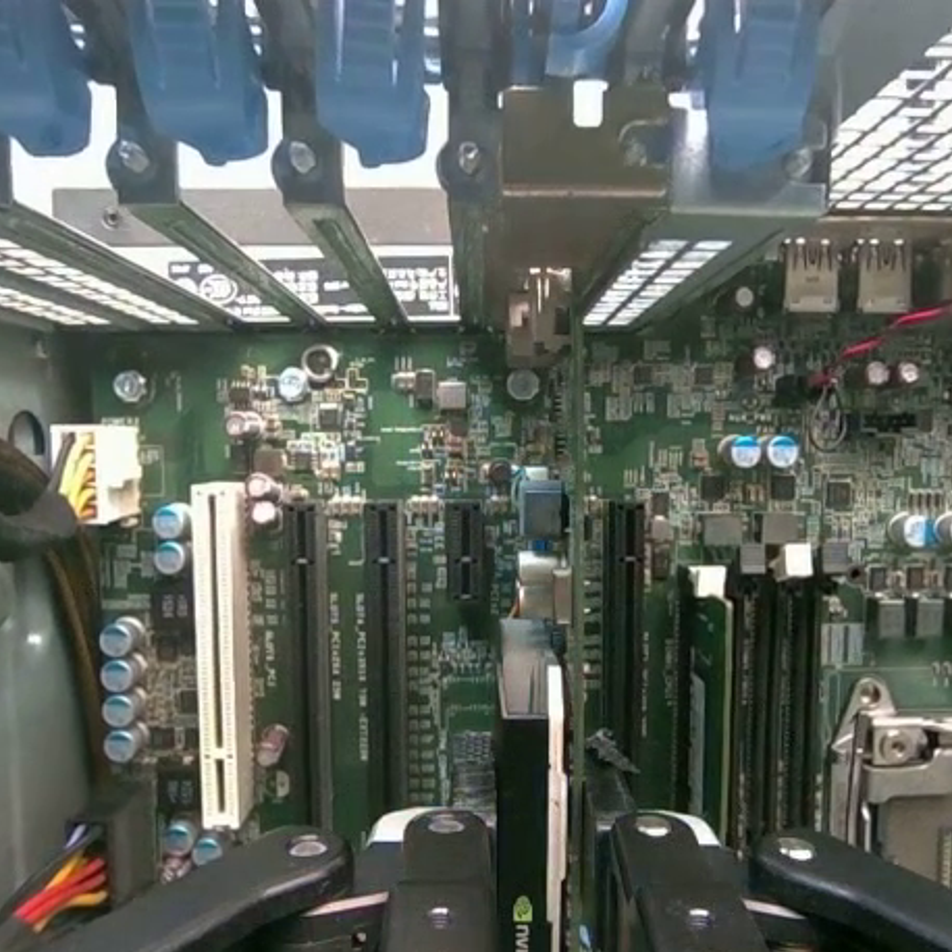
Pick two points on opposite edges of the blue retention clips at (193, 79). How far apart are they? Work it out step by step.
Real size ≈ 1.3 cm
Edges: (140, 89), (259, 68)
Size in pixels = √((259 − 140)² + (89 − 68)²) = 121 px
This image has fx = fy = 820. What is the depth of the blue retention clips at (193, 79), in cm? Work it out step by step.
Depth = focal length × real size / size in pixels = 820 × 1.3 / 121 = 8.8 cm
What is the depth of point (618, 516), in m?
0.21
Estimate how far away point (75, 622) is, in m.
0.20
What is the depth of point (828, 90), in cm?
10.0
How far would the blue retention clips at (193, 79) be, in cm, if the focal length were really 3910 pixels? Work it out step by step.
Depth = focal length × real size / size in pixels = 3910 × 1.3 / 121 = 42.0 cm
